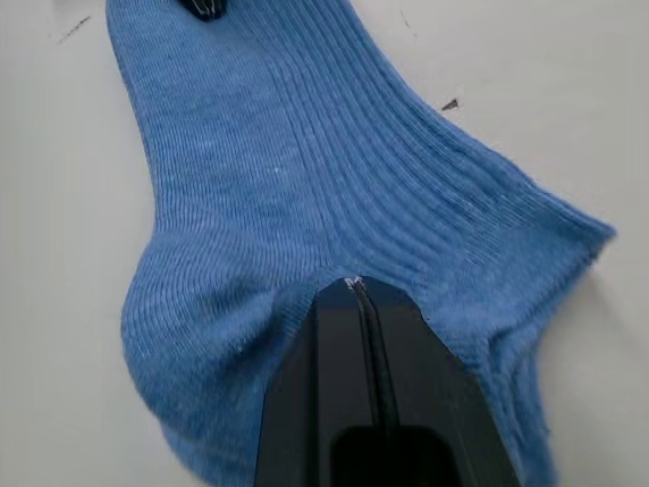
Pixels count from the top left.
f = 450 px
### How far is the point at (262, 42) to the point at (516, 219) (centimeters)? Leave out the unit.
10.6

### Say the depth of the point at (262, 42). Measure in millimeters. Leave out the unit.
152

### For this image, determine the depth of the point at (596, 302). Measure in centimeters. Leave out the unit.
9.6

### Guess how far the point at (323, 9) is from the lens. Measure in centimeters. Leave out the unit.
15.0

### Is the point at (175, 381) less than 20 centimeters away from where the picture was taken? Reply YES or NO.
YES

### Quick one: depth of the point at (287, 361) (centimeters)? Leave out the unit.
7.0

